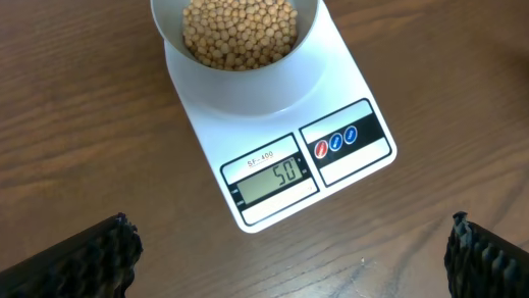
The forward offset of the white scale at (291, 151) from the gripper's fingertips along the gripper's axis is 17.1 cm.
The along-axis distance from the fingertips to the display works out to 16.0 cm.
Relative to my fingers, the display is on my left.
